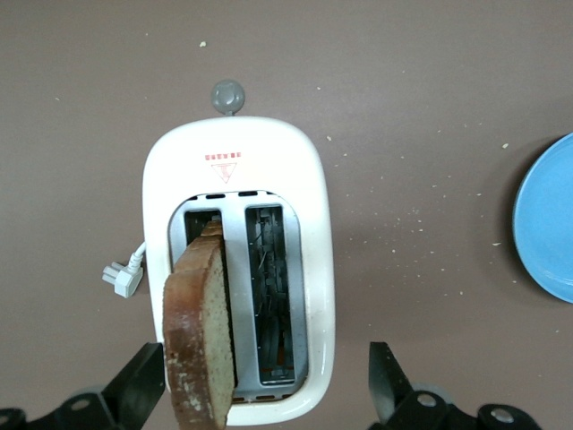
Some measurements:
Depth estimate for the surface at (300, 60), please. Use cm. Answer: 37 centimeters.
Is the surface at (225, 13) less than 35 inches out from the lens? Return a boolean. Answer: True
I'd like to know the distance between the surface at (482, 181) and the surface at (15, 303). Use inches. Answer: 22 inches.
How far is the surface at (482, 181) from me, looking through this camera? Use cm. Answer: 39 centimeters.
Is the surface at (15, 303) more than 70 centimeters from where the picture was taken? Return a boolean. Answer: False
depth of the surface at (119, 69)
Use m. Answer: 0.37 meters.
